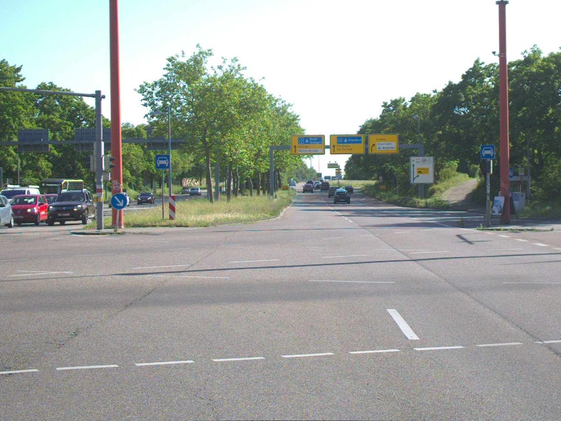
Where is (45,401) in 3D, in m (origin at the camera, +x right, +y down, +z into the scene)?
(-1.77, 1.43, 9.09)

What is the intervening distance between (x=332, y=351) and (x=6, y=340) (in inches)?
135

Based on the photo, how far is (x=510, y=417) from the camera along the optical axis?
833 cm

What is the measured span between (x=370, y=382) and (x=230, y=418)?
1758 mm

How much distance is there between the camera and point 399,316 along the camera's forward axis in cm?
1483

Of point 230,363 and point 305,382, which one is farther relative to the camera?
point 230,363

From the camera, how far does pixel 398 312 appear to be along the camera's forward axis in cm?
1530

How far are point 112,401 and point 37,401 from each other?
57 centimetres

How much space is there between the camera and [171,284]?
19.6m

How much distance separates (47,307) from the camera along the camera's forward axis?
15.8 m

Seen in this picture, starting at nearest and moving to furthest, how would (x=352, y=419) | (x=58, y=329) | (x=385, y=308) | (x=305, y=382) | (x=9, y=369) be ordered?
1. (x=352, y=419)
2. (x=305, y=382)
3. (x=9, y=369)
4. (x=58, y=329)
5. (x=385, y=308)

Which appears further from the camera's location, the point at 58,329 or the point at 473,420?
the point at 58,329

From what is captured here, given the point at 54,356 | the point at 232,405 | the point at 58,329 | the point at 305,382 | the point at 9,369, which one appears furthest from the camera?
the point at 58,329

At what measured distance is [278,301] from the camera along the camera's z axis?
54.6ft

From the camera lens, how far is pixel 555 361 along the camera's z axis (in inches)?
437

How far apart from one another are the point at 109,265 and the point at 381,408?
53.0ft

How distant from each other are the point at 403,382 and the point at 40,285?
1067 centimetres

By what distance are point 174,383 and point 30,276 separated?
11.7 m

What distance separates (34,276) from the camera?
840 inches

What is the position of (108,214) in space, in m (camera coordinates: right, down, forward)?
(-6.66, 0.15, 46.59)

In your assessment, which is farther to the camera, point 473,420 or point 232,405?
point 232,405

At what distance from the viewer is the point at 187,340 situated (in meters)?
12.5

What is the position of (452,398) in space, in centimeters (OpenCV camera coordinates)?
(133, 144, 930)
